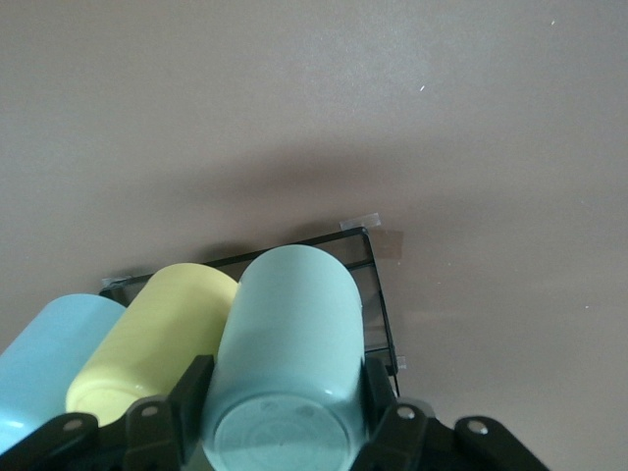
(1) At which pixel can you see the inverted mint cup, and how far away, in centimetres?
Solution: column 289, row 324, 14.6 centimetres
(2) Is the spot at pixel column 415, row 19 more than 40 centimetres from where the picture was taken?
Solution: No
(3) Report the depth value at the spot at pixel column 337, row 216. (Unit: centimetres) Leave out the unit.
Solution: 29.5
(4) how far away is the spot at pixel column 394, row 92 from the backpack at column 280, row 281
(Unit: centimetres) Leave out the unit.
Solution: No backpack visible
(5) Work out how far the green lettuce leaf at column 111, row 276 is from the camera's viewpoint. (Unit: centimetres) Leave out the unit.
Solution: Not visible
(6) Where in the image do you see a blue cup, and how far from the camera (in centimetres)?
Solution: column 49, row 353, 18.6 centimetres
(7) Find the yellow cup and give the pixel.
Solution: column 157, row 329
